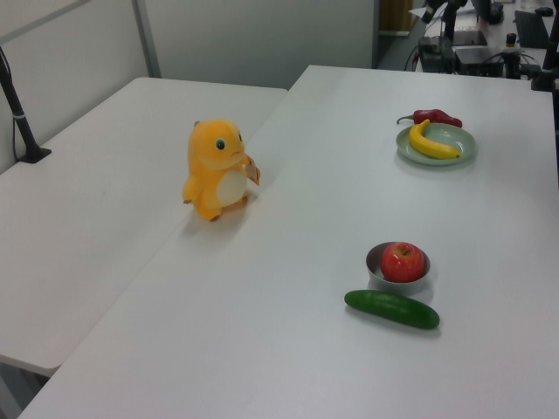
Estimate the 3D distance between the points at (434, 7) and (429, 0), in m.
0.020
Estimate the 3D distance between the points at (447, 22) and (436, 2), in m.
0.127
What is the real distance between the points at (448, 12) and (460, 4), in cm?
3.3
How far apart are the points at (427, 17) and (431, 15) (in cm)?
1.1
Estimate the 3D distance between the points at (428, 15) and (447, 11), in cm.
10.0
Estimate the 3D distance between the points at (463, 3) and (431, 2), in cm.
13.7
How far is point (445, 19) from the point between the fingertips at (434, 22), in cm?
4.5
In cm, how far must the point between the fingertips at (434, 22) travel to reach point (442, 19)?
4.5
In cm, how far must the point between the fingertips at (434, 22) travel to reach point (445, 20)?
4.5
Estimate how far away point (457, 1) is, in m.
1.258
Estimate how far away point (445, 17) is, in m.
1.303
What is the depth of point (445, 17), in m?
1.302
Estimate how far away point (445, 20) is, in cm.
130.5
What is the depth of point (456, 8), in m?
1.279
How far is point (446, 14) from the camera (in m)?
1.298
